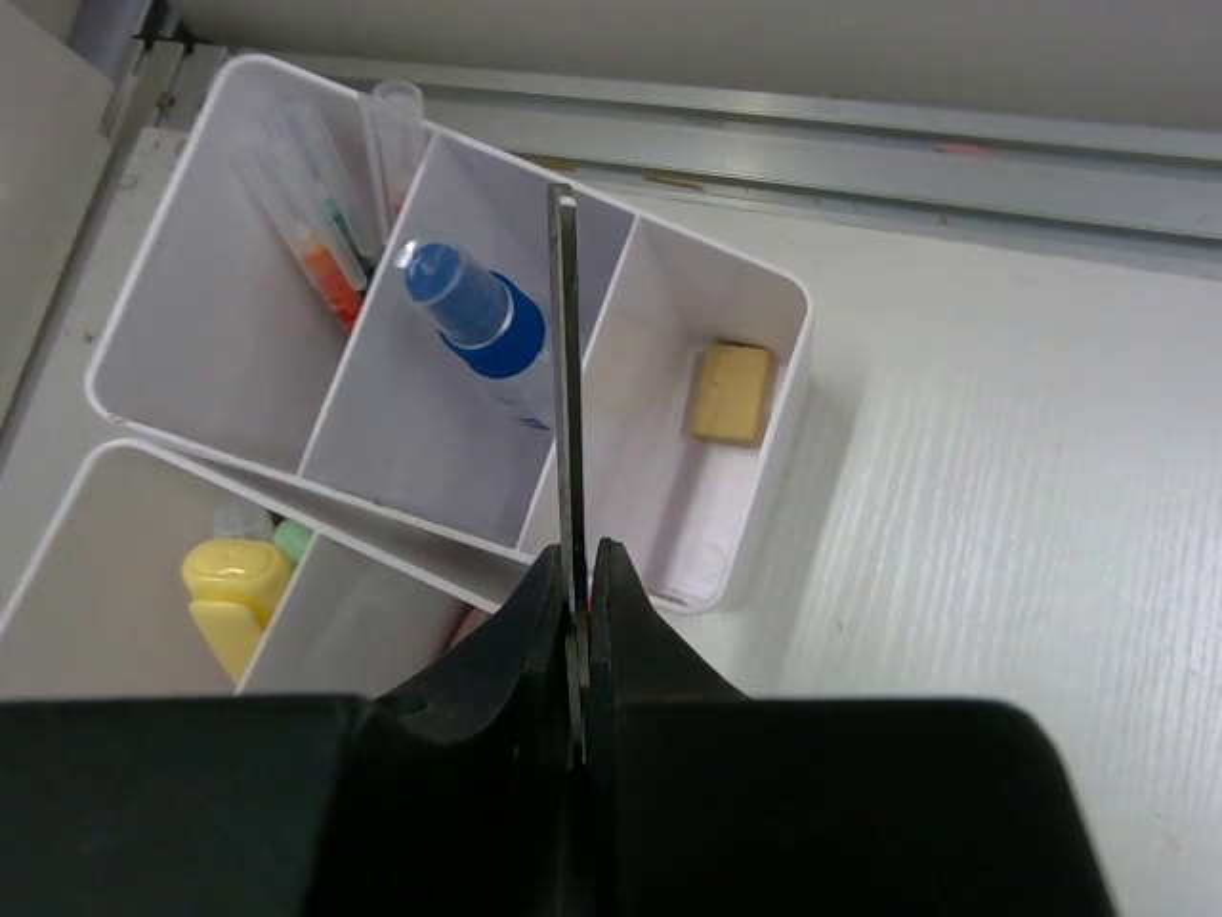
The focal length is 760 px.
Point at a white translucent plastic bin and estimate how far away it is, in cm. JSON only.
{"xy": [222, 362], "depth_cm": 19.9}
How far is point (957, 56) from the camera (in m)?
0.282
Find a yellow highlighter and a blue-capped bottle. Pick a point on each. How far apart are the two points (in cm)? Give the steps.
Yellow highlighter: pixel (235, 577), depth ≈ 16.8 cm
Blue-capped bottle: pixel (489, 323), depth ≈ 17.1 cm
Gap across the image ≈ 8.1 cm
Depth gap = 17.1 - 16.8 = 0.3 cm
Straight-line distance = sqrt(gap across the image^2 + depth gap^2) = sqrt(8.1^2 + 0.3^2) = 8.1 cm
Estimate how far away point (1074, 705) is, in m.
0.226
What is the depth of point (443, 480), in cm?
22.5
